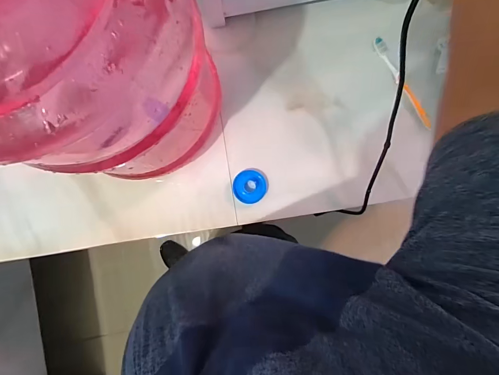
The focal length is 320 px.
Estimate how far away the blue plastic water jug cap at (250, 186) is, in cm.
53.0
